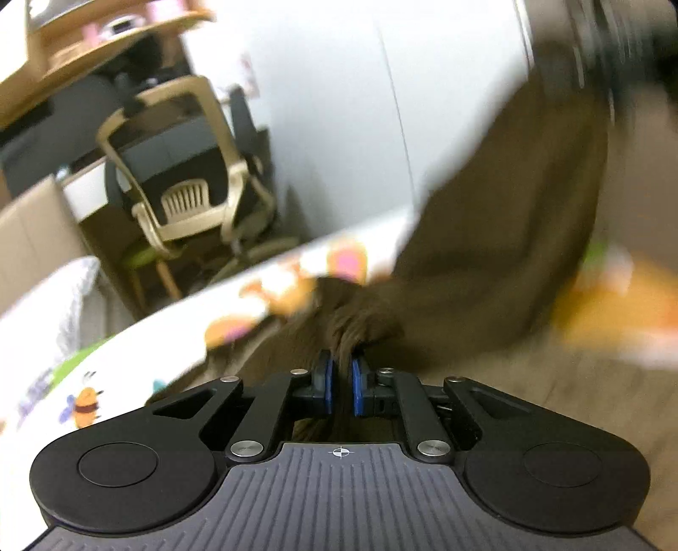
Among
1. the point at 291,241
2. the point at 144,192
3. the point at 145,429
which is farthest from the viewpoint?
the point at 291,241

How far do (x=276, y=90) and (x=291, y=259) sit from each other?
1.07 metres

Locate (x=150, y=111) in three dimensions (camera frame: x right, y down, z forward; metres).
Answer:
(-0.590, -0.525, 0.748)

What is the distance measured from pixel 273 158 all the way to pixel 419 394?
4.938ft

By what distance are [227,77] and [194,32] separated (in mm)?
303

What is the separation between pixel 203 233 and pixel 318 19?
31.31 inches

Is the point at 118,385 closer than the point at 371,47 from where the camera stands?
Yes

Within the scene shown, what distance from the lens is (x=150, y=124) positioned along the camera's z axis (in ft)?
2.74

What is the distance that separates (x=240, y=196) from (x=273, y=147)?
0.54 m

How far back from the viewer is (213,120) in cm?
81.2

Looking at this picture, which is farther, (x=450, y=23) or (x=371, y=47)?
(x=371, y=47)

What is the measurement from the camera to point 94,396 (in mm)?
231

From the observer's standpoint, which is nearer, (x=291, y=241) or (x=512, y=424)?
(x=512, y=424)

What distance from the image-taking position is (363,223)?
3.840 ft

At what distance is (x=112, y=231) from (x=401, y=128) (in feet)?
4.03

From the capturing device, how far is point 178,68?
124.1cm

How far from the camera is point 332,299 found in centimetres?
17.3

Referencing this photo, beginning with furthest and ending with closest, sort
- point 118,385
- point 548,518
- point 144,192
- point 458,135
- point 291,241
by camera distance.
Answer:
point 291,241 > point 144,192 > point 458,135 > point 118,385 > point 548,518

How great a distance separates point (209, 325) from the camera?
11.32 inches

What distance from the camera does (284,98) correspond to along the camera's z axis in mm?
1088

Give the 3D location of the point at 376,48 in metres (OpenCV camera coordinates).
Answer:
(0.086, -0.603, 0.664)

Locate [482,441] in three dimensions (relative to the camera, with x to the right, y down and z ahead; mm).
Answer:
(33, 37, 63)

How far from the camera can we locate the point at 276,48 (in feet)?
3.06
